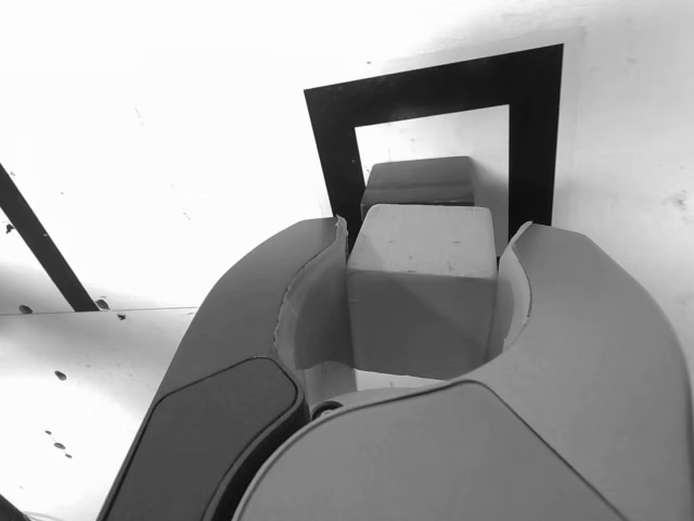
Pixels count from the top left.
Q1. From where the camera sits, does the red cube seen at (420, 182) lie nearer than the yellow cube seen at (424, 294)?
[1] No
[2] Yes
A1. 1

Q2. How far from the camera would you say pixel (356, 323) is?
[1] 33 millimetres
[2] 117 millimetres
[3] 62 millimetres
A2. 2

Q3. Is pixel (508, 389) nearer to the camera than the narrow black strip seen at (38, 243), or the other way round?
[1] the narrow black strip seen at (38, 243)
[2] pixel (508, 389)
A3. 2

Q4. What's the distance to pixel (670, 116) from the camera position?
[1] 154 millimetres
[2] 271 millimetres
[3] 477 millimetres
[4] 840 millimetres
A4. 1

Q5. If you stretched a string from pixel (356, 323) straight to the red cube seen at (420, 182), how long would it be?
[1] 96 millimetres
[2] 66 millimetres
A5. 2

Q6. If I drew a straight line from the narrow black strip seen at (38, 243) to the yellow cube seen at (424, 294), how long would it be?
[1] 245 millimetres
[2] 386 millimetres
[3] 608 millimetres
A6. 1

